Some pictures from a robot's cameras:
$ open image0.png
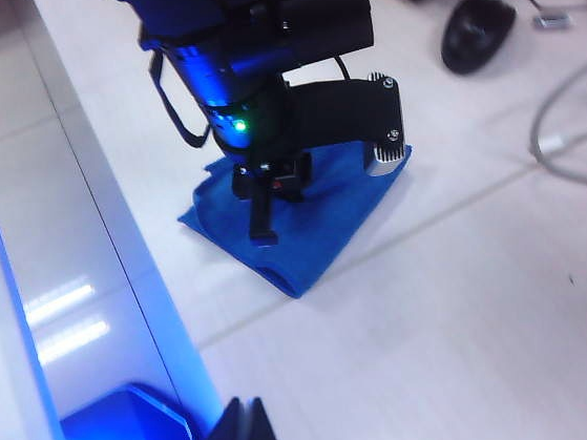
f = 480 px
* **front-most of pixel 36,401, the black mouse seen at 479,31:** Pixel 36,401
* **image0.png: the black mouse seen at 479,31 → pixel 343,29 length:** 29.1 centimeters
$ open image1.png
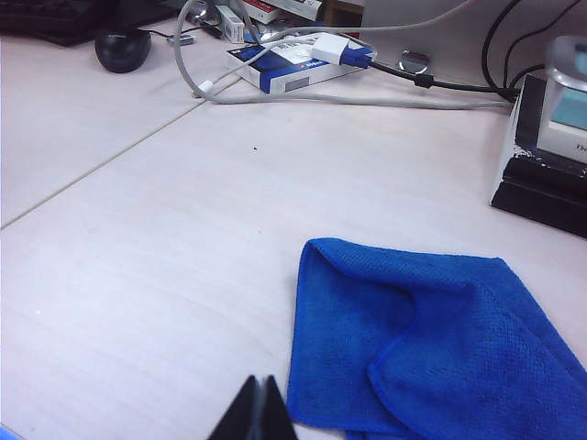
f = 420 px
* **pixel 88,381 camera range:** 22.6 centimeters
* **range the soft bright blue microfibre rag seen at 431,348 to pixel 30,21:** 62.7 centimeters
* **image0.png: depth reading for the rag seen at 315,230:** 40.3 centimeters
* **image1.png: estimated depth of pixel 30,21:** 54.8 centimeters
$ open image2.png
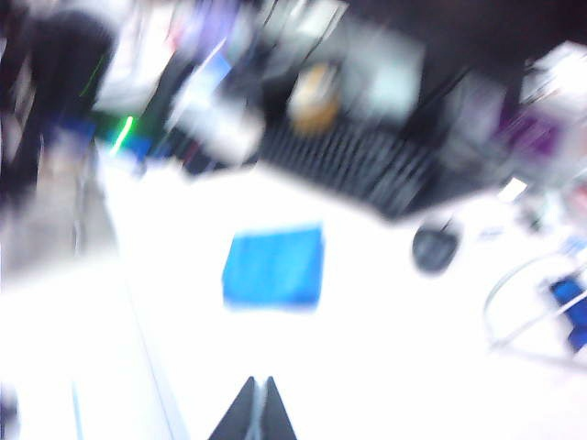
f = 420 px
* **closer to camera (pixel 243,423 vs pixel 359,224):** Pixel 243,423
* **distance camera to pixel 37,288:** 165.6 centimeters
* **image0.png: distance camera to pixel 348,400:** 35.7 centimeters
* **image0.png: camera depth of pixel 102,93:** 49.8 centimeters
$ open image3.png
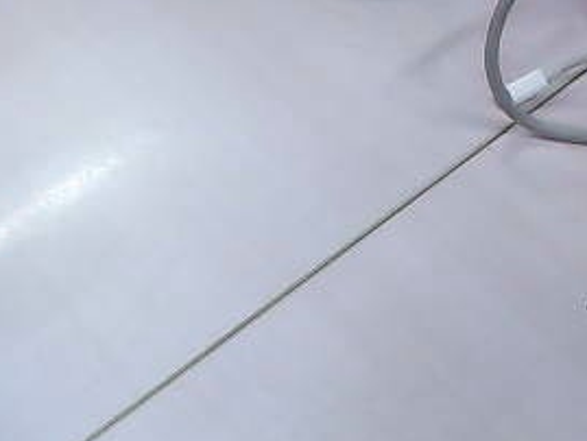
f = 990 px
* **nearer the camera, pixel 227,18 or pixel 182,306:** Pixel 182,306
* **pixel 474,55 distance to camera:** 55.3 centimeters
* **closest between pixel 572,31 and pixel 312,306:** Pixel 312,306
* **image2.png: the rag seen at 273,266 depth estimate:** 60.3 centimeters
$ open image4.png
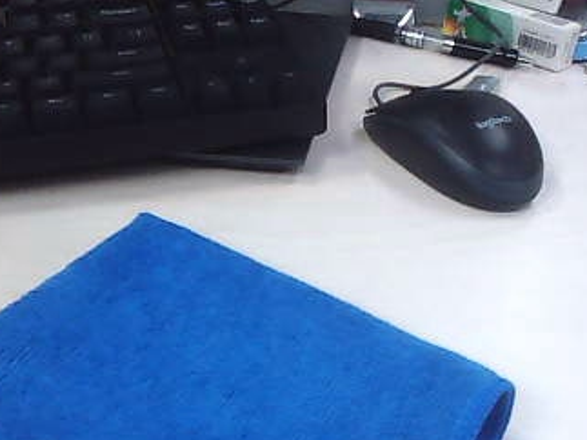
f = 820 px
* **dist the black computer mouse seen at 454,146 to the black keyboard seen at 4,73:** 22.1 centimeters
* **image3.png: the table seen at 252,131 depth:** 51.9 centimeters
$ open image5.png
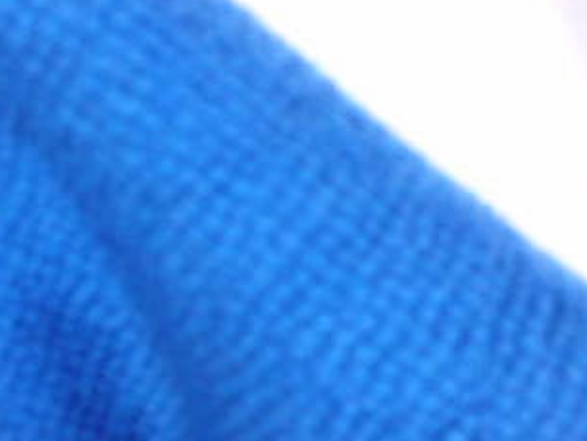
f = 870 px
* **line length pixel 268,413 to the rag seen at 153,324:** 1.4 centimeters
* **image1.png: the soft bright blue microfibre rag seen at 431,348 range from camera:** 23.3 centimeters
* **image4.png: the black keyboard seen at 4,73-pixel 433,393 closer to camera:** Pixel 433,393
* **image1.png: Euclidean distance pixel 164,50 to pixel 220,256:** 40.5 centimeters
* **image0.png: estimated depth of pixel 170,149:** 46.3 centimeters
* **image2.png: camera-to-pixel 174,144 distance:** 36.7 centimeters
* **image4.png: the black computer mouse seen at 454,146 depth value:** 39.7 centimeters
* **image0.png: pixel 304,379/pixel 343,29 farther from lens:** Pixel 304,379
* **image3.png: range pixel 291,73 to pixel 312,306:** 14.3 centimeters
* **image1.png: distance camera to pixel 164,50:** 58.3 centimeters
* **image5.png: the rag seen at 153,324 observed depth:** 8.4 centimeters
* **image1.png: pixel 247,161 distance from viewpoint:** 39.7 centimeters
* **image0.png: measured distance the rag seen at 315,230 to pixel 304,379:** 11.9 centimeters
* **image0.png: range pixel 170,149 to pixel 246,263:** 14.6 centimeters
